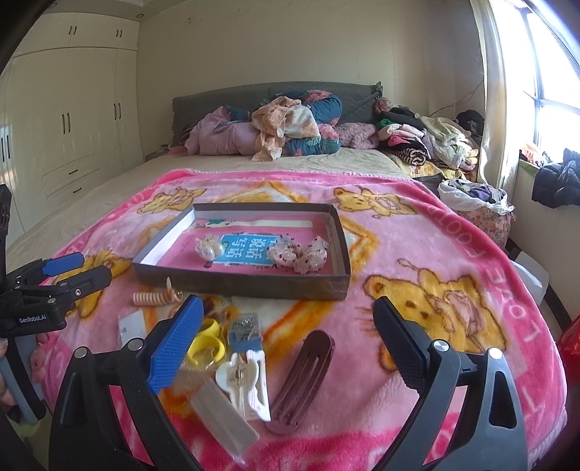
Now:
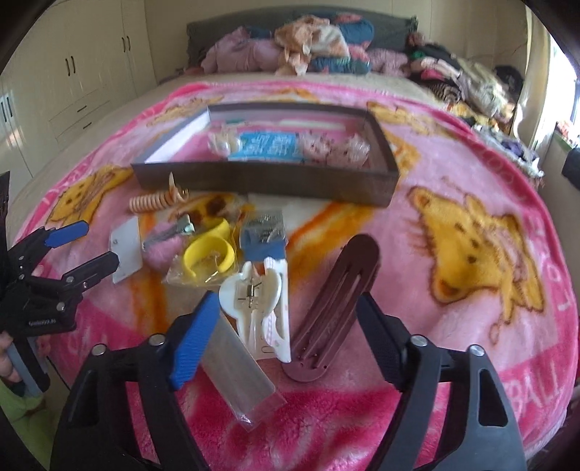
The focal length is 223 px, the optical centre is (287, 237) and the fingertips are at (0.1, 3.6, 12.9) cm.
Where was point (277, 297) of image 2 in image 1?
[256, 377]
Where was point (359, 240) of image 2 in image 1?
[315, 335]
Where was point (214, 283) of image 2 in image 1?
[212, 369]
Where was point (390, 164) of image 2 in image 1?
[346, 263]
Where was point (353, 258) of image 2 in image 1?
[311, 348]
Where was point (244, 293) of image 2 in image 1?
[233, 375]
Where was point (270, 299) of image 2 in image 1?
[252, 379]
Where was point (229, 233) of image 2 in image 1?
[219, 332]
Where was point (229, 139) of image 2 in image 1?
[213, 245]
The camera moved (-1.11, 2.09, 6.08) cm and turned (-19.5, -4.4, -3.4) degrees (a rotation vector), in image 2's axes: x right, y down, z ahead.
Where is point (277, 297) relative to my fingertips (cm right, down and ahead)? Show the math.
Same point in image 1: (256, 377)
Lens distortion: too large to triangulate
Estimated depth ≈ 11.6 cm
Right of the camera = (x − centre x) × depth / focal length = (277 − 287) × 11.6 / 223 = -0.5 cm
Down from the camera = (y − centre y) × depth / focal length = (297 − 237) × 11.6 / 223 = 3.1 cm
From the fingertips = (right, down, depth) − fingertips = (-0.5, 3.1, 11.6) − (0.1, 3.6, 12.9) = (-0.6, -0.5, -1.3) cm
If I closed now, would that point be between the fingertips? yes
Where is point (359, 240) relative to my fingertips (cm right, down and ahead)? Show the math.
Same point in image 1: (315, 335)
Lens distortion: small
Corrected for the turn = (315, 335) rotated by (19.5, 4.4, 3.4) degrees = (326, 256)
Parallax in x = 326 − 359 = -33 px
Pixels from centre = 326 − 287 = 39 px
Depth = (focal length × move right − pixels from centre × move ahead) / parallax = (223 × (-1.11) − 39 × 6.08) / (-33) = (-247.53 − 237.12) / (-33) = -484.65 / (-33) = 14.7 cm
Right of the camera ≈ 4.9 cm
Down from the camera ≈ 0.2 cm
From the fingertips = (right, down, depth) − fingertips = (4.9, 0.2, 14.7) − (0.1, 3.6, 12.9) = (4.8, -3.4, 1.8) cm
If I closed now, would that point be between the fingertips? no
